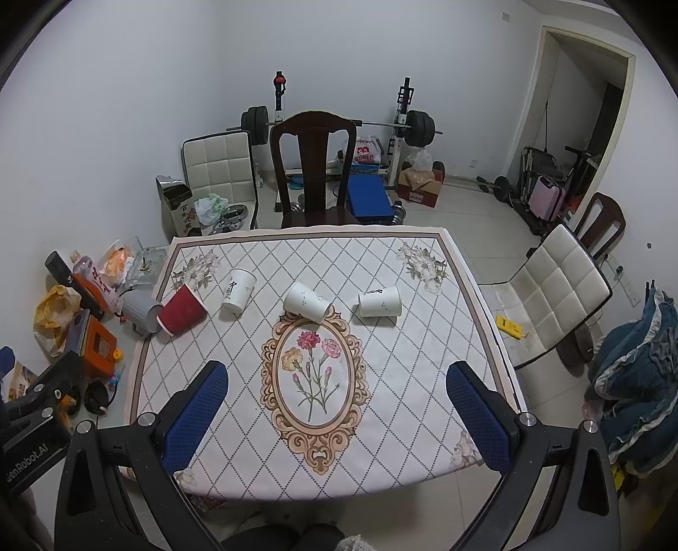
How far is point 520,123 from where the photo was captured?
1.968 m

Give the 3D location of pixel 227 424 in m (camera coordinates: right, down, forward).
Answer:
(-0.215, 0.266, 0.431)

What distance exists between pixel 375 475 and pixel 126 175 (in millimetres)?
1235

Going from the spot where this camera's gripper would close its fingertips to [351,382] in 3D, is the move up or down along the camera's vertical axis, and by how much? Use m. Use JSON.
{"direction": "down", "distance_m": 0.154}

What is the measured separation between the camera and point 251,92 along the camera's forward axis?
5.419ft

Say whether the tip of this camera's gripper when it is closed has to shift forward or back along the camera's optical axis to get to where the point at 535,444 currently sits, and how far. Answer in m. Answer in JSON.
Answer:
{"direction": "back", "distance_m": 0.078}

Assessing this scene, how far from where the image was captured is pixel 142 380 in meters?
0.456

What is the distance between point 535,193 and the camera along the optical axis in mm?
2073

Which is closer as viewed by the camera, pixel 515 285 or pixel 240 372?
pixel 240 372

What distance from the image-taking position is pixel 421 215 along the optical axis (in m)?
2.123

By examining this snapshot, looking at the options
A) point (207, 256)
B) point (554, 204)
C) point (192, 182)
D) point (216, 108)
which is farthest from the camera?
point (554, 204)

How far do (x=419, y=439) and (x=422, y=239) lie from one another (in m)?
0.584

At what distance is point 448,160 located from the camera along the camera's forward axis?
2411mm

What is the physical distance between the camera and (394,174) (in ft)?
7.167

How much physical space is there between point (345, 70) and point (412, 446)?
96.37 inches

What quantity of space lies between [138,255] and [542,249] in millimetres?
1564

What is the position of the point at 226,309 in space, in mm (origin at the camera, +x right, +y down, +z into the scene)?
(-270, 52, 595)

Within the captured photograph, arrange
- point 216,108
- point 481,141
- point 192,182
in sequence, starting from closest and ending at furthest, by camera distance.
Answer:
1. point 192,182
2. point 216,108
3. point 481,141

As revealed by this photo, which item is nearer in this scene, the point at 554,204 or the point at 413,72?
the point at 413,72

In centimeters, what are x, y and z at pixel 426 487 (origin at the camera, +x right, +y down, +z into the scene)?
(40.8, 90.6, 88.5)

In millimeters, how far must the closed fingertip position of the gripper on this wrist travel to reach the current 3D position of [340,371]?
412

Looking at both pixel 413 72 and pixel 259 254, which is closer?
pixel 259 254

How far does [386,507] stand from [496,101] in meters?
3.402

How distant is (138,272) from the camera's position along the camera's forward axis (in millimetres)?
639

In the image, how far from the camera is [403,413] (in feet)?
1.527

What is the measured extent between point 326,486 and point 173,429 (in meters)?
0.437

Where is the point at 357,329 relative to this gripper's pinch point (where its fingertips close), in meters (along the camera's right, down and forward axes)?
(0.044, 0.057, 0.454)
